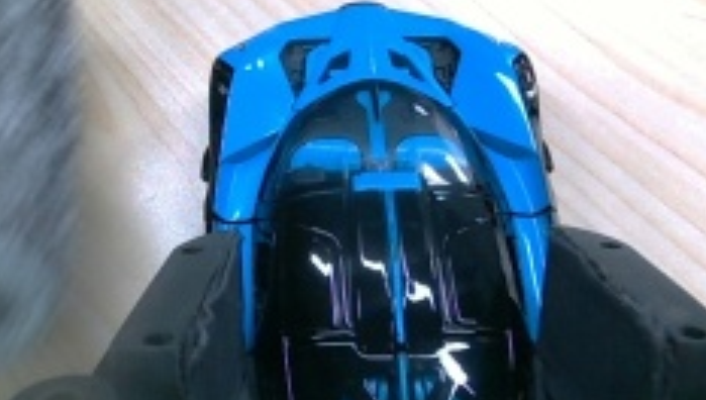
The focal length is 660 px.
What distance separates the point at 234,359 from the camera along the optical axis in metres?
0.084

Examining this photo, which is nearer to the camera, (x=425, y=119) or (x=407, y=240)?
(x=407, y=240)

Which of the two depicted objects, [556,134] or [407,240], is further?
[556,134]

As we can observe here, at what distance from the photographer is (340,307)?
0.285 feet

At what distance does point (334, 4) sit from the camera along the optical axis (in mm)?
180

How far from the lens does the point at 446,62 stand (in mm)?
132

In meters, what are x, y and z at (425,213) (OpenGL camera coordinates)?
(0.010, -0.002, -0.093)

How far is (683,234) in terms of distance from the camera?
0.146m

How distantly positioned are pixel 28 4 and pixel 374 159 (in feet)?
0.218

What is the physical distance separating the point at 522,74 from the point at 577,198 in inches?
1.47

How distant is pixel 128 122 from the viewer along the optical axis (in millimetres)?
158

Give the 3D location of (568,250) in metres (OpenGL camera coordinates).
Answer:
(0.028, -0.007, -0.086)

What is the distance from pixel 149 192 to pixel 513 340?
0.092 metres

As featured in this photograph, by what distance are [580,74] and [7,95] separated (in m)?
0.130

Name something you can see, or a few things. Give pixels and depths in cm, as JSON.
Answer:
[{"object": "car", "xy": [383, 165], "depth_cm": 10.3}]

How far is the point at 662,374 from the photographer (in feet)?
0.219

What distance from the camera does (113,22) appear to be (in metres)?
0.175

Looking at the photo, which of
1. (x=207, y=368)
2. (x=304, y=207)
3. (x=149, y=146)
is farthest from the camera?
(x=149, y=146)
